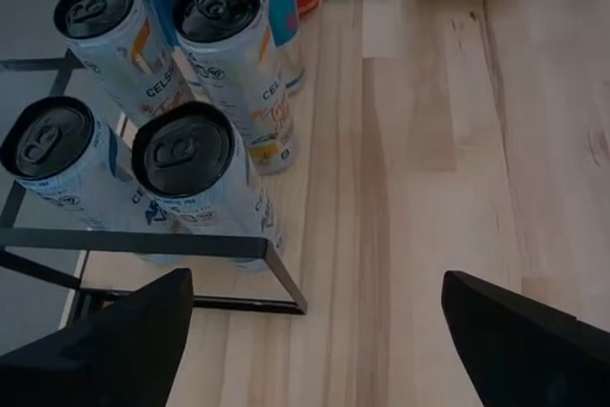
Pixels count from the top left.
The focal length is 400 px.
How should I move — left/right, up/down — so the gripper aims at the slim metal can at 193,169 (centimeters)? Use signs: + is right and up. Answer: (-5.8, 1.5)
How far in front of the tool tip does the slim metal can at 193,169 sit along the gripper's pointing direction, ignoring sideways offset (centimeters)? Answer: 9.2
